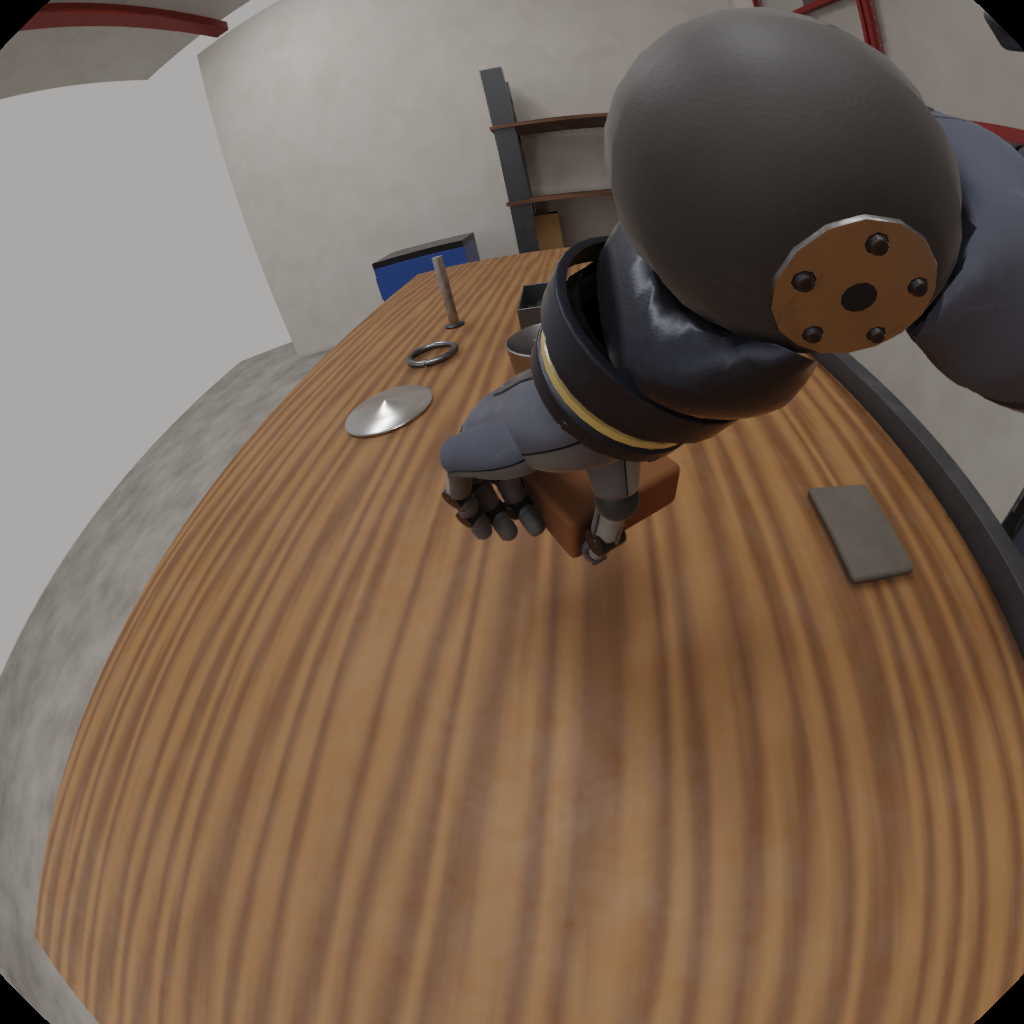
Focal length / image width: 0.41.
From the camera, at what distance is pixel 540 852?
21.6 centimetres

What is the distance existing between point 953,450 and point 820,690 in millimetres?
2090

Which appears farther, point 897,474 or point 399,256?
point 399,256

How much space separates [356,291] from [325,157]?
1.423 metres

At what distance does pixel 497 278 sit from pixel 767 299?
1521 mm

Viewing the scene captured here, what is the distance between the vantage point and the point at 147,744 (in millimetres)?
295

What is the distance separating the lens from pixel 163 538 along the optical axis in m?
2.058

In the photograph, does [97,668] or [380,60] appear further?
[380,60]

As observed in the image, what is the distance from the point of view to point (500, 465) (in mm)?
152

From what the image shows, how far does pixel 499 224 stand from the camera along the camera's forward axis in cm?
299.6

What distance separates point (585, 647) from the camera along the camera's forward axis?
327mm

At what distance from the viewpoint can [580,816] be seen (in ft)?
0.756

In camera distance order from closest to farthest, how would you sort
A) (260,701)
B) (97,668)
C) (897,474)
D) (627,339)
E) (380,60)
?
(627,339) < (260,701) < (897,474) < (97,668) < (380,60)

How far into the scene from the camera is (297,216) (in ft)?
9.460

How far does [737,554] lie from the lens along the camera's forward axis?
0.358 metres

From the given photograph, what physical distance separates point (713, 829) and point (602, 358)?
29.8cm

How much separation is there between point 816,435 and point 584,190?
3432 mm

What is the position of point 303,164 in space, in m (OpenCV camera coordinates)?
(-1.902, -3.170, 2.508)

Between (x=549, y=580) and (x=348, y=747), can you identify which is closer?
(x=348, y=747)

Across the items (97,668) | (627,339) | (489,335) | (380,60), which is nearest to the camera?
(627,339)

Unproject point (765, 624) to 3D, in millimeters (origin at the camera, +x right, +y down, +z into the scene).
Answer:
(217, 96, 302)

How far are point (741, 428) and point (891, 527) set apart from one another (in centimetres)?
24.0

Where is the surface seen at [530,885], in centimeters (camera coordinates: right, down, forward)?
(1.2, 25.0, 19.9)
